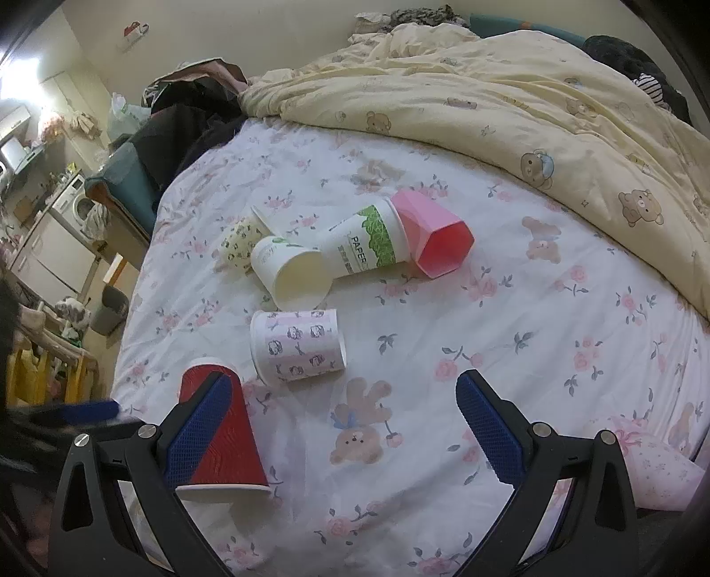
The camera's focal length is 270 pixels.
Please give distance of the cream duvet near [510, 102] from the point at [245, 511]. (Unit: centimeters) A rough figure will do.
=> Estimated: 68cm.
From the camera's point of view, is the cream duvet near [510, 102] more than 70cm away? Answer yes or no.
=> no
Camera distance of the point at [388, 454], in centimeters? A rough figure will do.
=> Maybe 19cm.
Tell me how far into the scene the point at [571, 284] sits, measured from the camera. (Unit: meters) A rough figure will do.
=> Its depth is about 0.20m.
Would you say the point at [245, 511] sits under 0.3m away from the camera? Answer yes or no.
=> yes
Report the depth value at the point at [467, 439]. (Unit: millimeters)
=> The point at [467, 439] sits about 173mm away.
